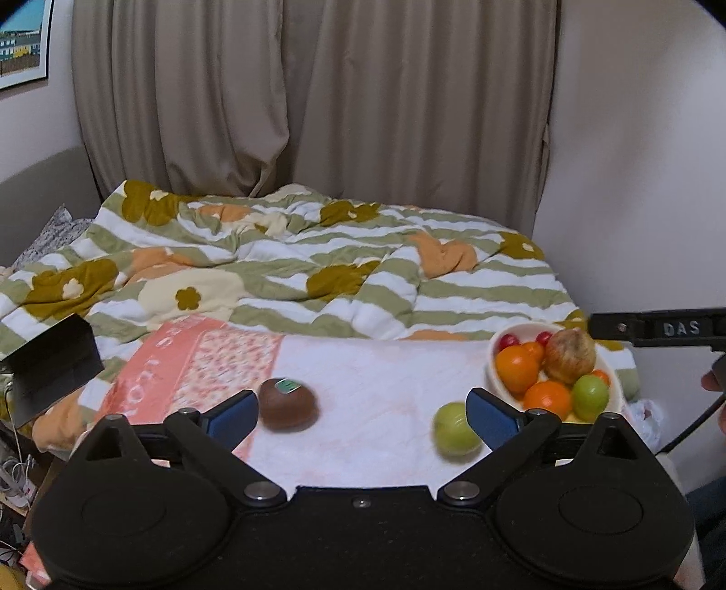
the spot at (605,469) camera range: 6 cm
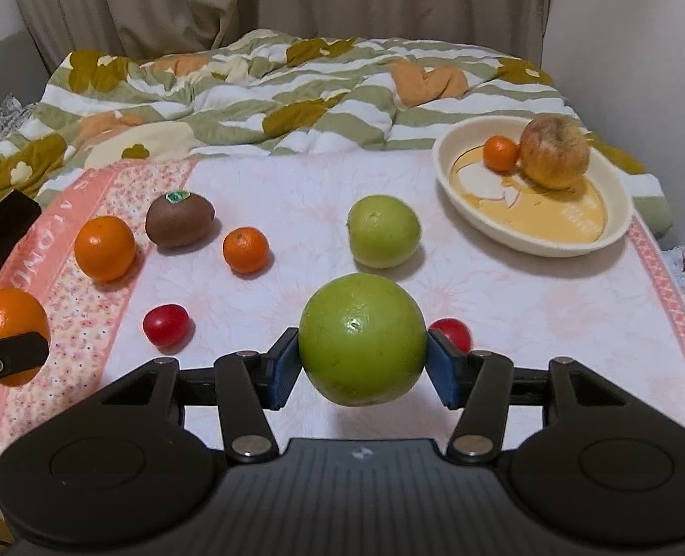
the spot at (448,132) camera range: 34 cm
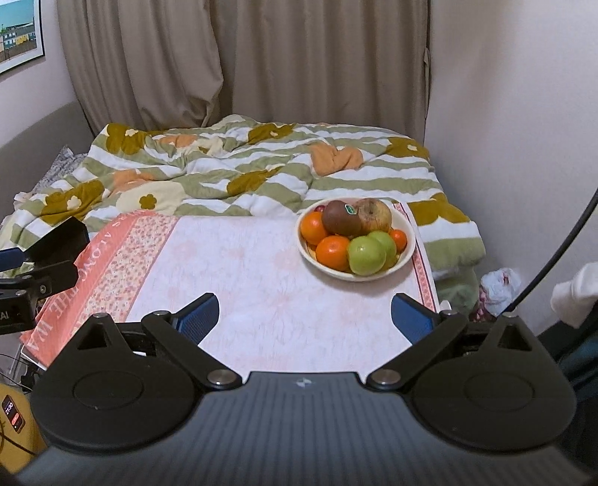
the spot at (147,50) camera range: 111 cm
